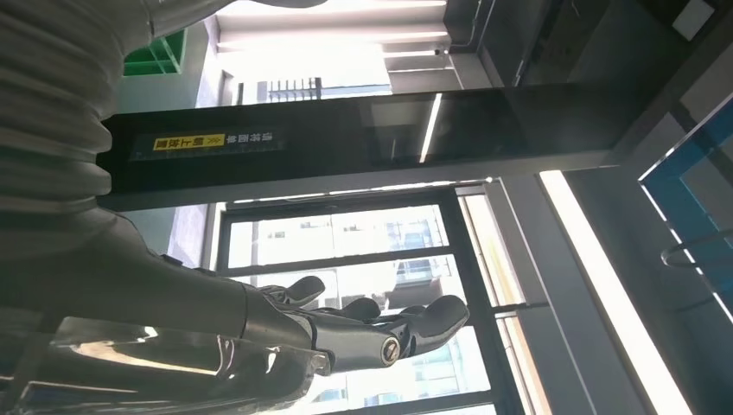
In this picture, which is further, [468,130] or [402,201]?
[402,201]

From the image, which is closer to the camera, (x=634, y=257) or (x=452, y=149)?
(x=452, y=149)

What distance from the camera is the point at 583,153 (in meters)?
0.49

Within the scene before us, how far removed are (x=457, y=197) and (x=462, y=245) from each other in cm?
46.2

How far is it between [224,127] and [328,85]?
299.8 centimetres

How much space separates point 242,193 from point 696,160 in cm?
180.9

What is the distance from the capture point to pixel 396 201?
10.107 feet

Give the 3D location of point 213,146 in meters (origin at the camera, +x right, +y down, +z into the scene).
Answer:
(-0.188, -0.081, 0.458)

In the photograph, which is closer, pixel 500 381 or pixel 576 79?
pixel 576 79

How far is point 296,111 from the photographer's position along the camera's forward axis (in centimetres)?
49.1

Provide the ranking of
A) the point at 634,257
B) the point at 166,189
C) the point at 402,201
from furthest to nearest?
1. the point at 402,201
2. the point at 634,257
3. the point at 166,189

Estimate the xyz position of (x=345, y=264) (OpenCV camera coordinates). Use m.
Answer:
(-0.149, 0.396, 2.794)

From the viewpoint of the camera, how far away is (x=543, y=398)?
2165 mm

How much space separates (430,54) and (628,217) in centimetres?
222.1

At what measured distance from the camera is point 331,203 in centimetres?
303.0

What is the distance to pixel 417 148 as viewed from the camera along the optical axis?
482 millimetres

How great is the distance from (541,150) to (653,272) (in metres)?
2.18

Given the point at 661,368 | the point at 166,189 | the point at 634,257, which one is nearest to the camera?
the point at 166,189

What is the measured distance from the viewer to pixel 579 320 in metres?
2.24

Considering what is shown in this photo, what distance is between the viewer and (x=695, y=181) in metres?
1.55

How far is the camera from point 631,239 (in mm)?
2236

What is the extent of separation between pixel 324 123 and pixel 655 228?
7.651 ft

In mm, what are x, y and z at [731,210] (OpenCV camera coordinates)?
(1468, -7, 1478)
